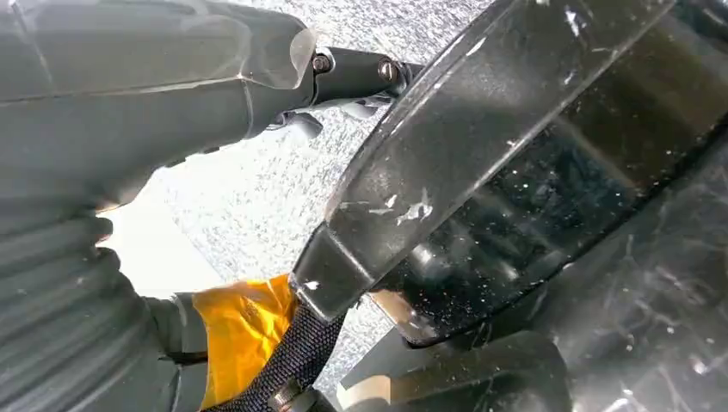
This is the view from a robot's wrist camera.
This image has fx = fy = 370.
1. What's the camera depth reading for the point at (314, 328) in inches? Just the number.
3.7
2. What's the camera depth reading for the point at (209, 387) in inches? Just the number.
3.5
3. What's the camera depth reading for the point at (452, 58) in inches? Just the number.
2.4
